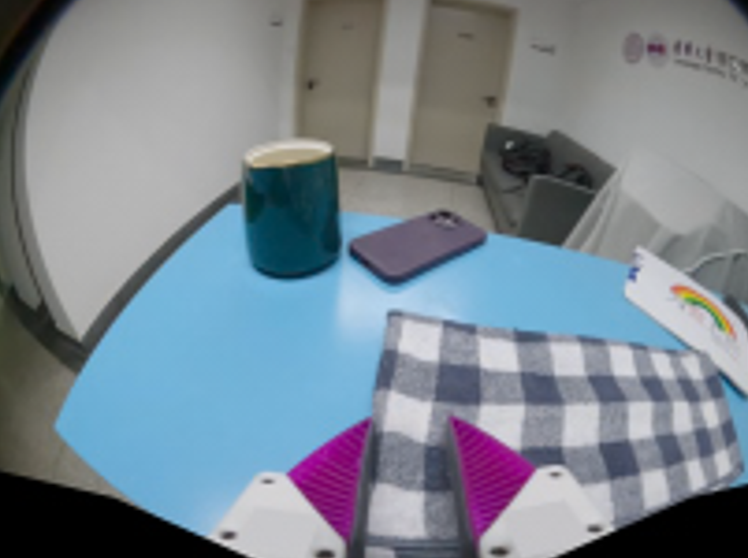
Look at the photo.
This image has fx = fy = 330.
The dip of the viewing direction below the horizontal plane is 36 deg.
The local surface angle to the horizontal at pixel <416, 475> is 4 deg.
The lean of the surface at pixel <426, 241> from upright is 88 deg.
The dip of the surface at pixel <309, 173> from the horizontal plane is 83 deg.
